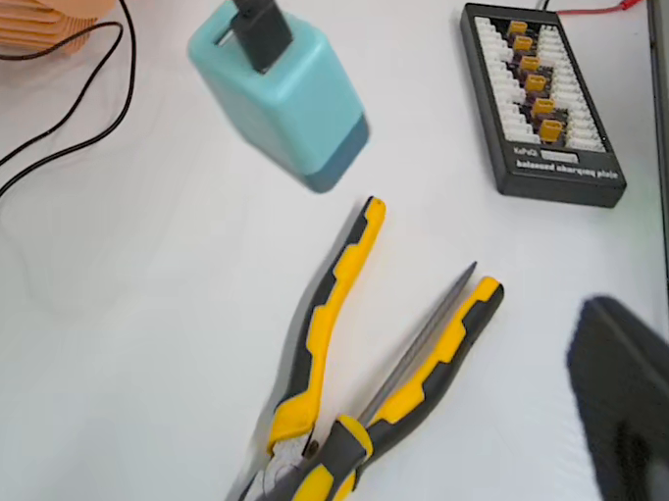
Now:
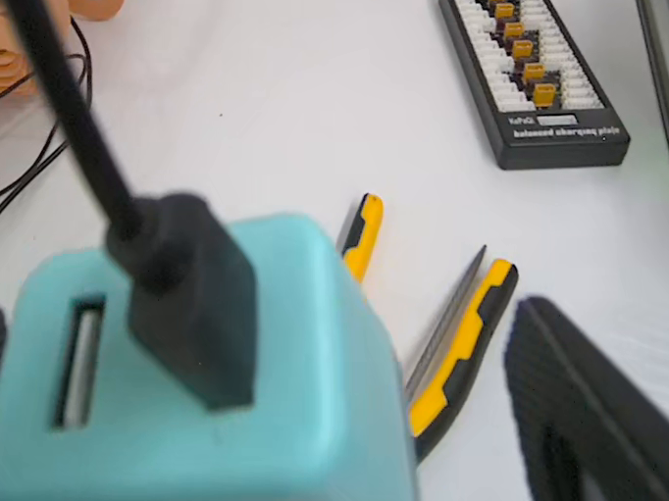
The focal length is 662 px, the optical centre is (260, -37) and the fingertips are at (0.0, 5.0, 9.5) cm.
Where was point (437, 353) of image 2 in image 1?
[420, 352]
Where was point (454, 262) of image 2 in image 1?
[445, 273]
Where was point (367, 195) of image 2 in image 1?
[372, 198]
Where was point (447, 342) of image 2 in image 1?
[431, 344]
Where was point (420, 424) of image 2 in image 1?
[395, 413]
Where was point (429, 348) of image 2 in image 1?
[413, 346]
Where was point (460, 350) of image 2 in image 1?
[442, 353]
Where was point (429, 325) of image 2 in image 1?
[415, 325]
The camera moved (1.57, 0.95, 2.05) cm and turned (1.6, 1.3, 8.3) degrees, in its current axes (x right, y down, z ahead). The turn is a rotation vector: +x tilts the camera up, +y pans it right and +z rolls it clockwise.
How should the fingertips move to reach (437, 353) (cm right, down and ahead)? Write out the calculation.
Same point in image 1: (420, 352)
Lens distortion: small, but non-square pixels can throw off triangulation
Depth by eye ≈ 27.4 cm
Right of the camera ≈ 7.3 cm
Down from the camera ≈ 15.2 cm
Offset = (right, down, depth) − fingertips = (7.3, 15.2, 27.4) − (0.0, 5.0, 9.5) = (7.3, 10.2, 17.9) cm
Is that point where the fingertips would close? no
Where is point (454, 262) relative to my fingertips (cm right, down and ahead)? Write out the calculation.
Same point in image 1: (445, 273)
Lens distortion: small, but non-square pixels can throw off triangulation
Depth by eye ≈ 31.8 cm
Right of the camera ≈ 9.3 cm
Down from the camera ≈ 13.5 cm
Offset = (right, down, depth) − fingertips = (9.3, 13.5, 31.8) − (0.0, 5.0, 9.5) = (9.3, 8.5, 22.3) cm
Is that point where the fingertips would close? no
